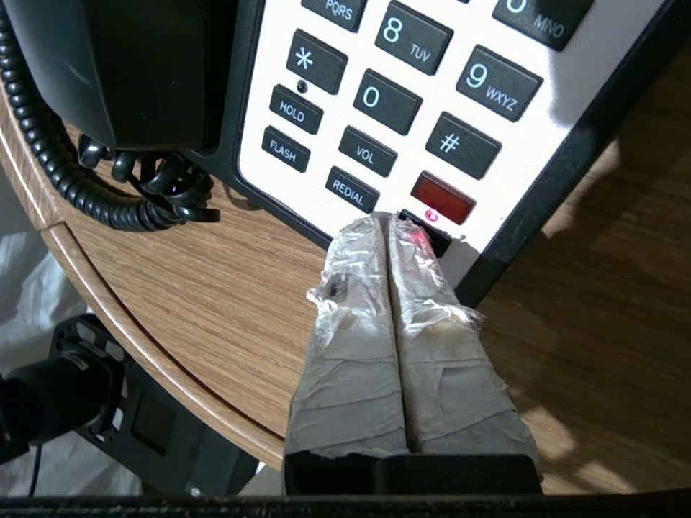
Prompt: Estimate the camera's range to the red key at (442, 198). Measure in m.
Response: 0.109 m.

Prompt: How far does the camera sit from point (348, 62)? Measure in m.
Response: 0.104 m.

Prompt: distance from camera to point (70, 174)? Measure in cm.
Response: 19.7 cm.

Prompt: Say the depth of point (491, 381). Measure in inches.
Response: 3.2 in.

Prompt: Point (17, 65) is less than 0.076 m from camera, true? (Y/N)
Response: N.

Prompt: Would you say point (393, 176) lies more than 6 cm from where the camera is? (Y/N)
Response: Y.

